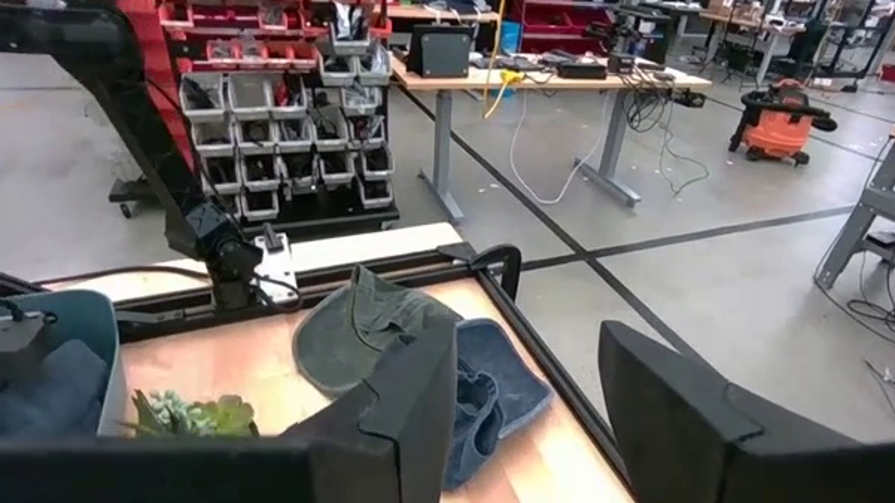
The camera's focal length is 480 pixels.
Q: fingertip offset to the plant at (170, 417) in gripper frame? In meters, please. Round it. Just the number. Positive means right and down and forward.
-0.28, +0.22, +0.25

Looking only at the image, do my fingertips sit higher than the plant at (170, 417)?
yes

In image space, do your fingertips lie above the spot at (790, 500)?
yes

